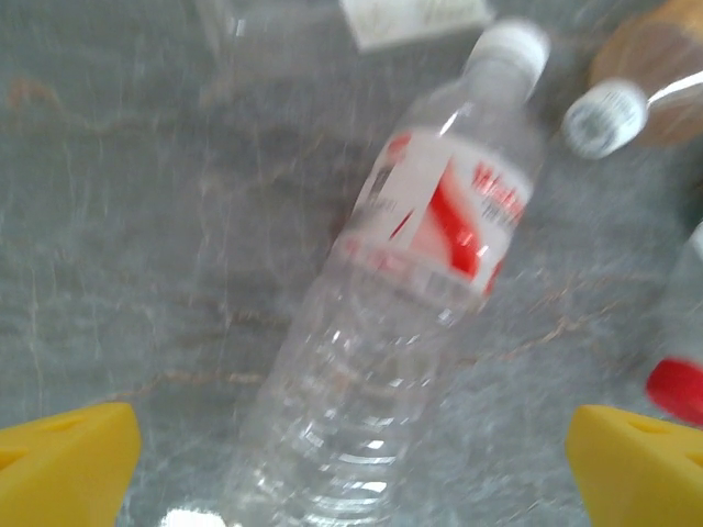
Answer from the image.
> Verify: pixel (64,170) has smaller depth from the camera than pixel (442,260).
no
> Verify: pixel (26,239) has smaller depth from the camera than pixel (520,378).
yes
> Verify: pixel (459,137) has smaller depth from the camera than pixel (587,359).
yes
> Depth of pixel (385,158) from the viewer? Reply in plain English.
That's 16.7 centimetres.
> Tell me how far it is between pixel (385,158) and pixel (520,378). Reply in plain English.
Approximately 13.4 centimetres.
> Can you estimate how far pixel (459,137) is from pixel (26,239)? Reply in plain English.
approx 17.5 centimetres
